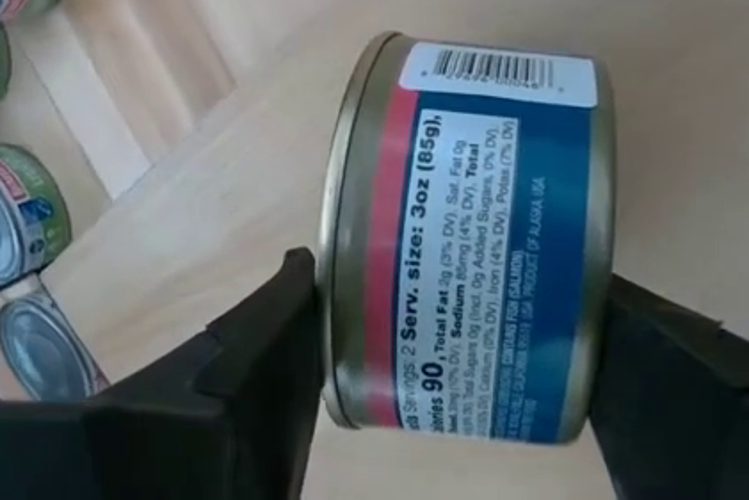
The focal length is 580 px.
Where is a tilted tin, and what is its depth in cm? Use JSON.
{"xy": [465, 244], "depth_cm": 8.3}
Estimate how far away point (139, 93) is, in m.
0.285
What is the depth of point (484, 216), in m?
0.083
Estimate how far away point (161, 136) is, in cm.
28.8
